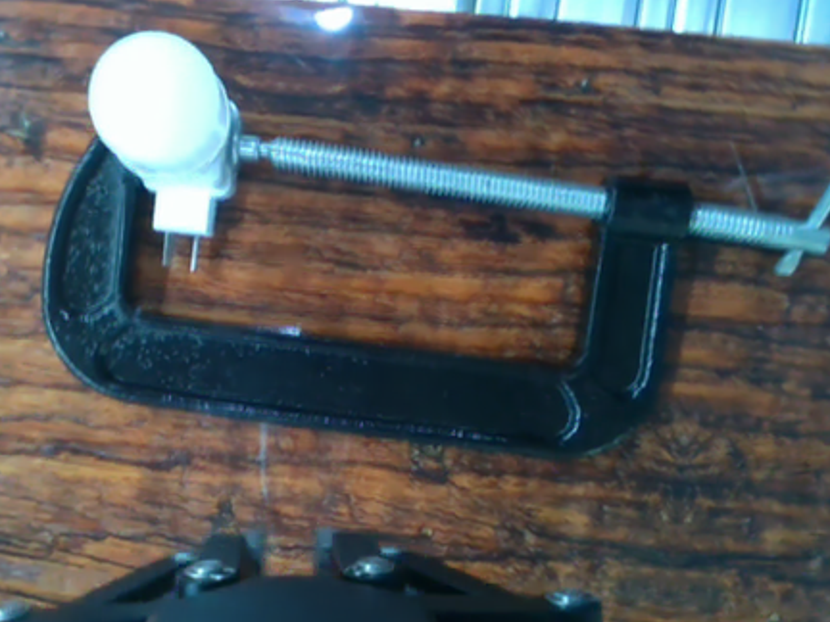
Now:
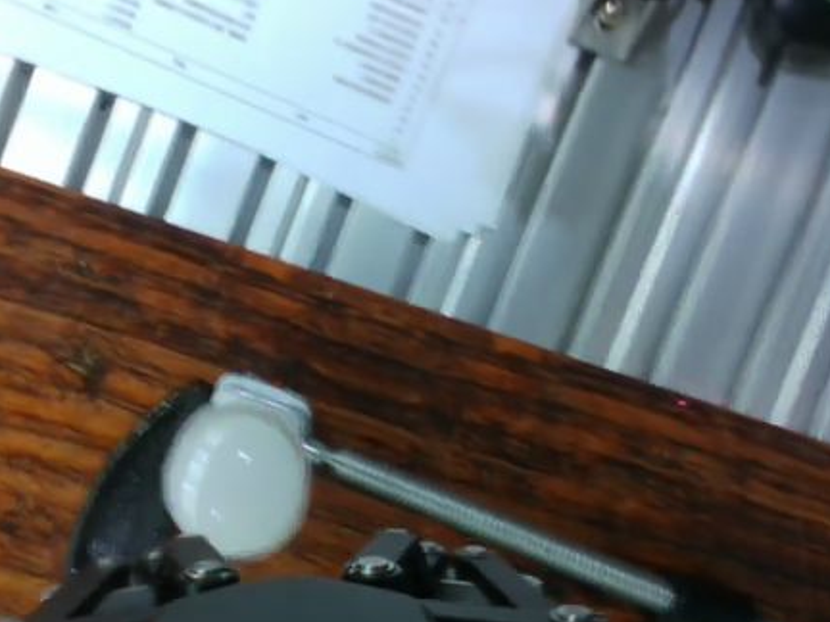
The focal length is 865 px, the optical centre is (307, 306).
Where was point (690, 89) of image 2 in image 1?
out of view
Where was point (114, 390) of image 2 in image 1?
[56, 146]
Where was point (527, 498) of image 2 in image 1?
[462, 155]
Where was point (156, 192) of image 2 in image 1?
out of view
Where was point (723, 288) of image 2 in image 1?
out of view
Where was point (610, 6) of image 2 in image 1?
out of view
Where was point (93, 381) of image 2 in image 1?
[35, 142]
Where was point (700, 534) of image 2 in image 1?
[630, 149]
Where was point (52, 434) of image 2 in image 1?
[9, 201]
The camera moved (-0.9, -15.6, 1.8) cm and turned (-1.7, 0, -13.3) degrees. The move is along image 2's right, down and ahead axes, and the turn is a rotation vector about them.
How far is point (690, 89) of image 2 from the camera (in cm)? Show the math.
Match in image 1: out of view, so can't triangulate
Depth ≈ 39.8 cm
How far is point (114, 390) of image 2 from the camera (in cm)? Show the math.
Match in image 1: (56, 146)
Lens distortion: small
Without the rotation = (56, 146) rotated by (1.7, 0, 13.3) degrees = (101, 66)
Disparity in y = 66 - 390 = -324 px
Pixels from centre = 66 - 306 = -240 px
Depth = (focal length · move down - pixels from centre · move ahead) / disparity = (865 · (-15.6) - (-240) · 1.8) / (-324) = (-13494 - (-432)) / (-324) = -13062 / (-324) = 40.3 cm
